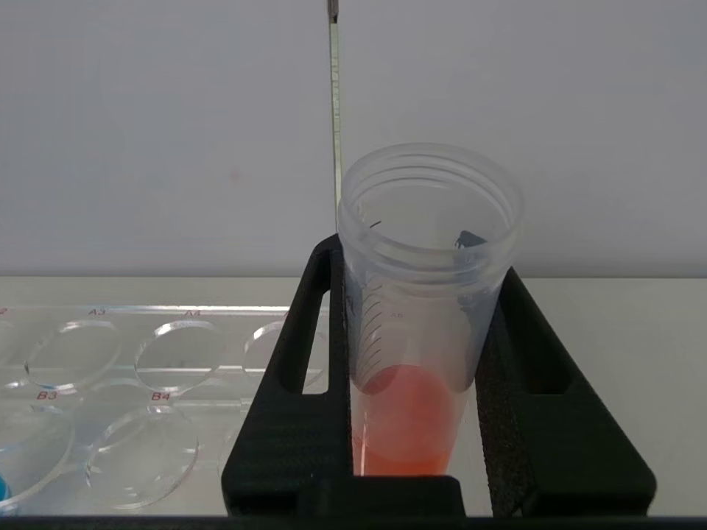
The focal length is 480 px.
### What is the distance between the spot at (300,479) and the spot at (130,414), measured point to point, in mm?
183mm or so.

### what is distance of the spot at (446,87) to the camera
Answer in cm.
23.6cm from the camera.

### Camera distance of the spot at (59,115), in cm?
I'd estimate 24.4cm.

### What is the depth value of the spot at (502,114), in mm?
The spot at (502,114) sits about 246mm away.

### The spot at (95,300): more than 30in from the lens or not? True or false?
false

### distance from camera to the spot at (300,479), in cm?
6.4cm, roughly.

